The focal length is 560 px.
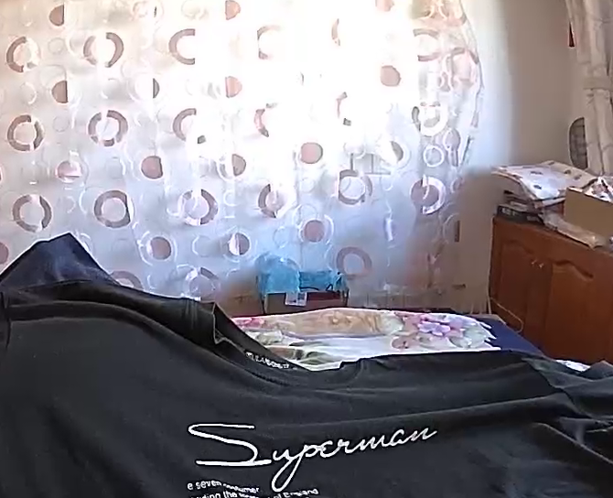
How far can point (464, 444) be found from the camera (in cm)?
40.8

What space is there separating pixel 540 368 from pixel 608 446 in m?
0.130

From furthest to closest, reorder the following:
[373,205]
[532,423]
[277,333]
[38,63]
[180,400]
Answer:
[373,205], [38,63], [277,333], [532,423], [180,400]

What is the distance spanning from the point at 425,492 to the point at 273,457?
108 mm

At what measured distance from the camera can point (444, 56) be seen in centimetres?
220.5

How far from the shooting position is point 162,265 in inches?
83.90

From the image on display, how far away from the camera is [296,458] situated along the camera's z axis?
37.1 centimetres

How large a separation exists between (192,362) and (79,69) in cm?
188.2

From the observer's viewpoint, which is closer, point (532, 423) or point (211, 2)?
point (532, 423)

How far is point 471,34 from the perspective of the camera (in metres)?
2.218

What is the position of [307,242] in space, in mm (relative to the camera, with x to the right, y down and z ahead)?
(6, -28, 2233)

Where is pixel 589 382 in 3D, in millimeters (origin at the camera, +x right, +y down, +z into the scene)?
(279, 113, 492)

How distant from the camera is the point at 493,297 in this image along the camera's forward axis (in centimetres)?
234.2

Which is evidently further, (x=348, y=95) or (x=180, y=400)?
(x=348, y=95)

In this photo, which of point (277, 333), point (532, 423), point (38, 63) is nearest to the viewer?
point (532, 423)

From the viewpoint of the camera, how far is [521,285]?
2.156m

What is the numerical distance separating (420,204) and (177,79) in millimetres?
1054

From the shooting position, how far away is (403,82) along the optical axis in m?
2.191

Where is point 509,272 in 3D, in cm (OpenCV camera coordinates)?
(83.4, 6.2, 223.7)

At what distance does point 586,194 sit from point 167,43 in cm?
160.6

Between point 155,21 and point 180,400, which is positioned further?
point 155,21

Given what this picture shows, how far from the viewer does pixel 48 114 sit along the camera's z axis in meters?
1.942

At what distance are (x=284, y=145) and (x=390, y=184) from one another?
438mm
